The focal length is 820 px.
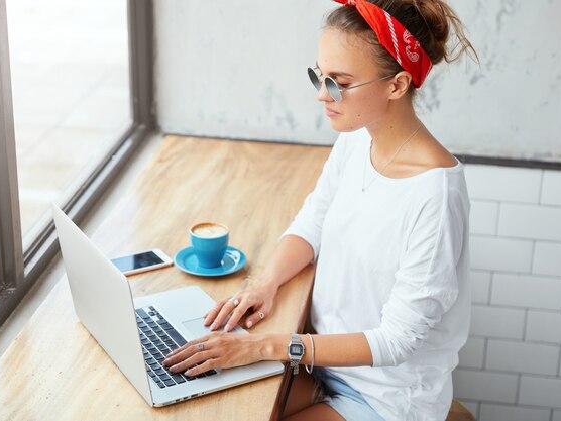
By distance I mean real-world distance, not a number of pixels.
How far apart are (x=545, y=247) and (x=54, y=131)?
6.68ft

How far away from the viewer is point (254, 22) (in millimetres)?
2566

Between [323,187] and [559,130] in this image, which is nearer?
[323,187]

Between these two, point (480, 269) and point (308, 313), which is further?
point (480, 269)

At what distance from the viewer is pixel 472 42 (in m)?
2.47

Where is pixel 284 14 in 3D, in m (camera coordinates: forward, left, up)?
(2.55, -0.01, 0.61)

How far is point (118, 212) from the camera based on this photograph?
7.05 ft

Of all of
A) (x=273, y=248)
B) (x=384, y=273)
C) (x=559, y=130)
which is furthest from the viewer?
(x=559, y=130)

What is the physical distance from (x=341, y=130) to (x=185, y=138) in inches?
42.6

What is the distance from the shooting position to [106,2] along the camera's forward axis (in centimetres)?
263

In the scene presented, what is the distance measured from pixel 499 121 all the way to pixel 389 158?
3.06 feet

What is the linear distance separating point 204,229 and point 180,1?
3.26 ft

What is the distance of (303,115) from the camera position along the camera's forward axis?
2.66 meters

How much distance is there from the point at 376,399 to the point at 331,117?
60 centimetres

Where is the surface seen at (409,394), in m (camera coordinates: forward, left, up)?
(1.74, -0.27, -0.39)

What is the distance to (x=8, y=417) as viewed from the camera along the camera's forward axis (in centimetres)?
136

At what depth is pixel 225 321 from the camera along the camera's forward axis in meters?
1.67

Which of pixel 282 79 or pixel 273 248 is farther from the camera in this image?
pixel 282 79

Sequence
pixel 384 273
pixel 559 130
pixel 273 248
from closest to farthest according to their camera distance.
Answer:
pixel 384 273, pixel 273 248, pixel 559 130

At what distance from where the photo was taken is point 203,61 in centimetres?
264

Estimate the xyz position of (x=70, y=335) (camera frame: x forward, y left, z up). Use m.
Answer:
(1.59, 0.41, -0.24)

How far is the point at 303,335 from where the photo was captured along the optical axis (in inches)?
63.5

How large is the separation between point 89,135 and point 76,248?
5.47 feet
